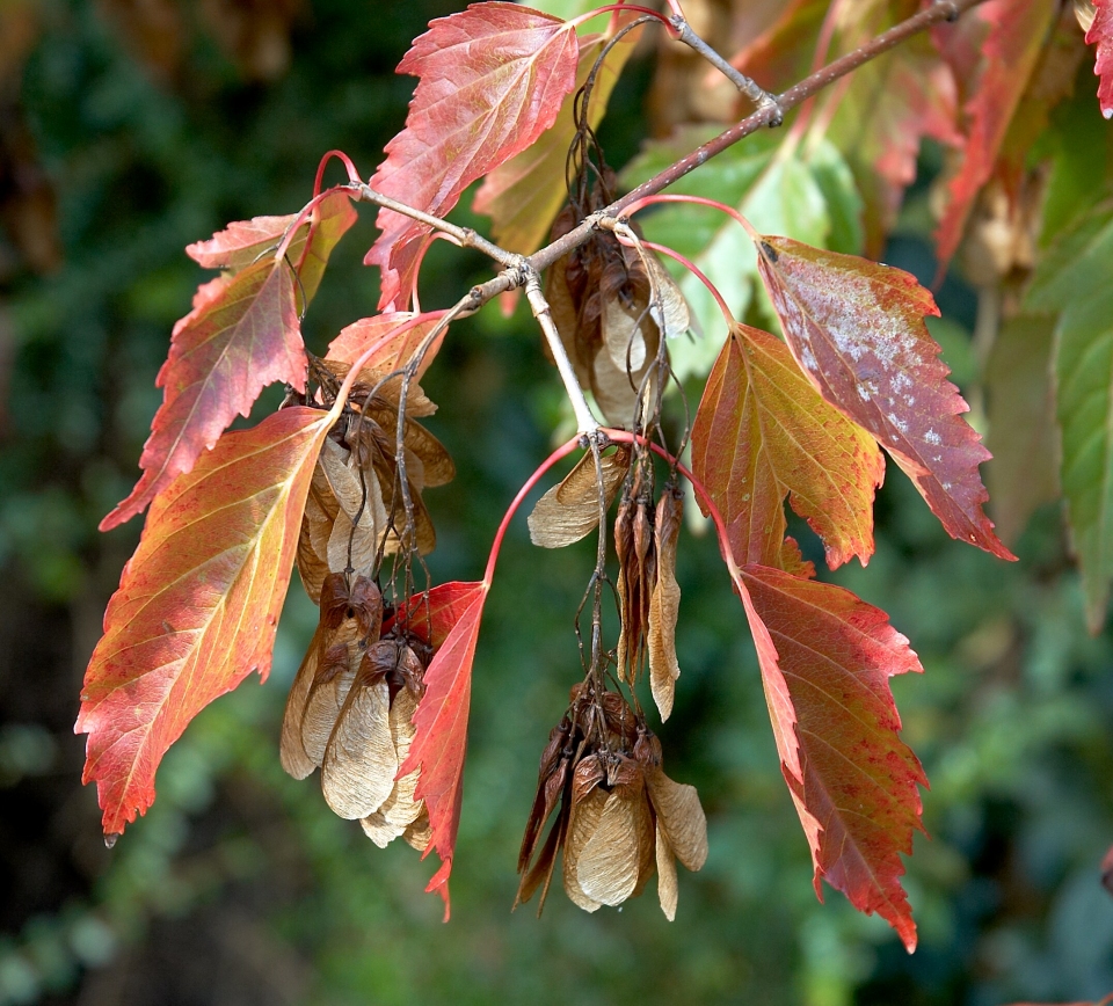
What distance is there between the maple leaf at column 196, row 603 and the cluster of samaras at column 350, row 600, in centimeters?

Approximately 1.8cm.

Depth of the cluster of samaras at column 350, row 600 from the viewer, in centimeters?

Approximately 20.4cm.

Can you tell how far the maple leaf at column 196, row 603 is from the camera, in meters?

Approximately 0.200m.

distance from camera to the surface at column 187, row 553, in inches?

Approximately 7.9in.

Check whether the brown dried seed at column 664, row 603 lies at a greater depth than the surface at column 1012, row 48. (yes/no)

No.

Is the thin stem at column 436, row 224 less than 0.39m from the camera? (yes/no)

Yes.

